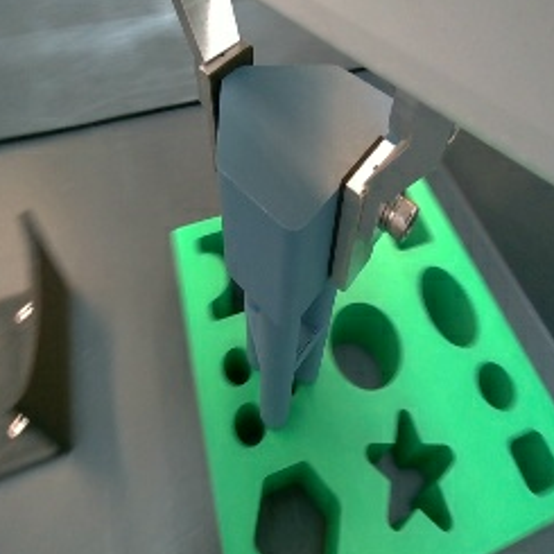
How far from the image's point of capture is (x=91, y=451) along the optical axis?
259 millimetres

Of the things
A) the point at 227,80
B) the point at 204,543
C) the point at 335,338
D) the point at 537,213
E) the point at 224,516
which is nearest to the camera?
the point at 227,80

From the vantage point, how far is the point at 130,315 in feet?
1.020

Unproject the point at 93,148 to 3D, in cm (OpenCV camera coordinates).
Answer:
(-21.1, -11.2, 39.9)

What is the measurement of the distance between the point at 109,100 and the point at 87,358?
0.247 metres

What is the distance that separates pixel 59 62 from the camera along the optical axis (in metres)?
0.397

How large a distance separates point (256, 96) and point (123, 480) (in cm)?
22.7

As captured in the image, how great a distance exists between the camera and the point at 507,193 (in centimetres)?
39.1

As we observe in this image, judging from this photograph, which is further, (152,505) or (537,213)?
(537,213)

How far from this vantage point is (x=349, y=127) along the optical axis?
12.5 centimetres

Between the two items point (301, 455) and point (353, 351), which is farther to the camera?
point (353, 351)

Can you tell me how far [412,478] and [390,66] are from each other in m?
0.244

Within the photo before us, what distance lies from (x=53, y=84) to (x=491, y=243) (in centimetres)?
50.3

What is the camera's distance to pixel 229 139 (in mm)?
123

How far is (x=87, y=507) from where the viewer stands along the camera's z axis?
243 millimetres

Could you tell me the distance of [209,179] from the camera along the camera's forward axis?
0.387 metres

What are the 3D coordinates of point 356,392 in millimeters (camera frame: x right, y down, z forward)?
(53, 58, 239)

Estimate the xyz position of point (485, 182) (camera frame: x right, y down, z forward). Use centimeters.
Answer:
(23.5, -8.1, 40.2)

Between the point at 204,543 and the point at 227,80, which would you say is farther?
the point at 204,543

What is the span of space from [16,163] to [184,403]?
294mm

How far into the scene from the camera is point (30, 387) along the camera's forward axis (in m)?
0.216

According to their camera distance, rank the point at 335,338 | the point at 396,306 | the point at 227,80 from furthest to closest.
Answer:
the point at 335,338
the point at 396,306
the point at 227,80

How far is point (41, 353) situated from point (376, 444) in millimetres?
232
